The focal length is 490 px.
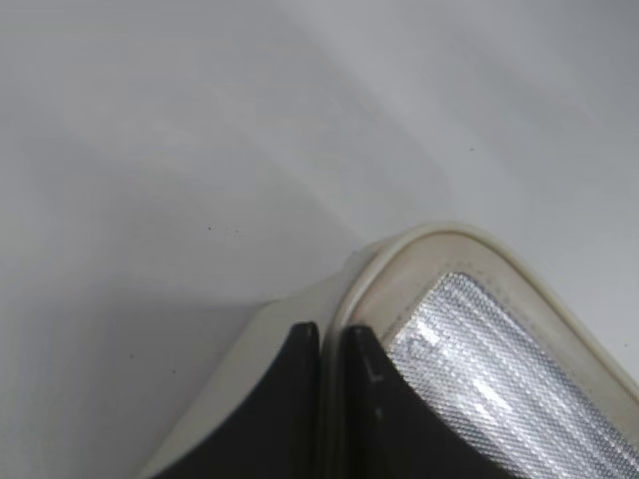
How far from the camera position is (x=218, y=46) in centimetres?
31.1

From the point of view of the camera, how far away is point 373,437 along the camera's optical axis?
0.073m

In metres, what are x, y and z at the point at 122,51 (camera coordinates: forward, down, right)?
(0.292, -0.101, -0.116)

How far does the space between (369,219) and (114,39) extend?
0.613ft

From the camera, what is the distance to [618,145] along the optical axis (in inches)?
15.58

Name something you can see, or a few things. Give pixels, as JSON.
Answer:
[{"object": "mesh panel", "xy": [500, 400]}]

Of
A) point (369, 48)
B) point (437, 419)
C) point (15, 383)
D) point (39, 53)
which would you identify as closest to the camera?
point (437, 419)

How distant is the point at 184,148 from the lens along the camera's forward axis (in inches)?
11.29

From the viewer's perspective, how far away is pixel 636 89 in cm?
42.1

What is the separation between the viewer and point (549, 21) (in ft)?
1.348

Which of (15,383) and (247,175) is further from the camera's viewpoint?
(247,175)

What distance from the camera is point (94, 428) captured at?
236mm

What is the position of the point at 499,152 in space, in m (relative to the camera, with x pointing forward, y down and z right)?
(0.357, -0.051, 0.130)

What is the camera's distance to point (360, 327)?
4.45 inches

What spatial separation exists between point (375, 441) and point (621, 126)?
0.422 m

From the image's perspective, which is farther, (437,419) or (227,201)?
(227,201)

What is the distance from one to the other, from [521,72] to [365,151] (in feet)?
0.517

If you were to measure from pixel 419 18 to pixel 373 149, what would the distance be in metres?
0.119
